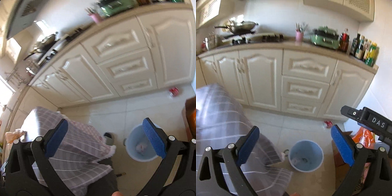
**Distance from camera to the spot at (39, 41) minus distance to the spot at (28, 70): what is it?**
-0.206 meters

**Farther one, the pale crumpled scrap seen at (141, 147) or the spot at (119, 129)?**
the spot at (119, 129)

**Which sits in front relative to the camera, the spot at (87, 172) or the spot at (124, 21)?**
the spot at (87, 172)

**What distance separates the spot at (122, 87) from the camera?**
0.860 meters

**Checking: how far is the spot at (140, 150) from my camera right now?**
0.598 meters

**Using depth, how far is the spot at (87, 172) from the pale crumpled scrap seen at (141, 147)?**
0.543 meters

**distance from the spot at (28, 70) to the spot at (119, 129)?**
1.784 meters

